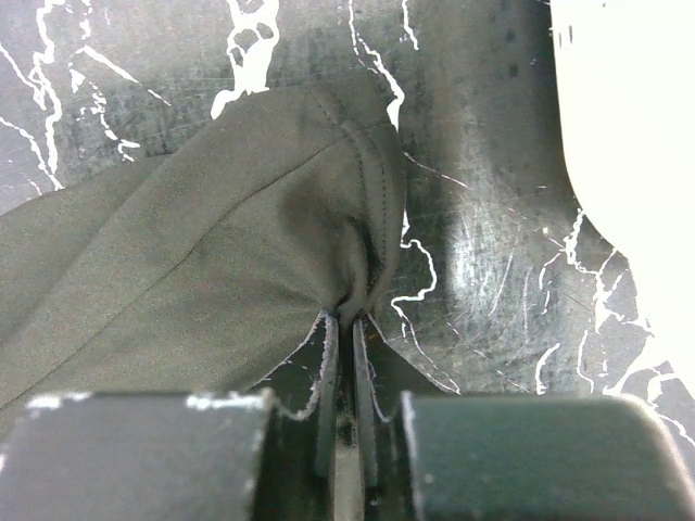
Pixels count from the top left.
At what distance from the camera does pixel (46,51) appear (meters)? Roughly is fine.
That's 0.14 meters.
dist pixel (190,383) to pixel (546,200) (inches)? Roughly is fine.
Approximately 6 inches.
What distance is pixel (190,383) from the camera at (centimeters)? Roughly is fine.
Maybe 16 centimeters.
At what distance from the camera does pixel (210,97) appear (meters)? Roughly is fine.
It's 0.14 meters away.
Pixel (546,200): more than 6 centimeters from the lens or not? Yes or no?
yes
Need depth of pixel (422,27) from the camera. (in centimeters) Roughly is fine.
13 centimeters or so.
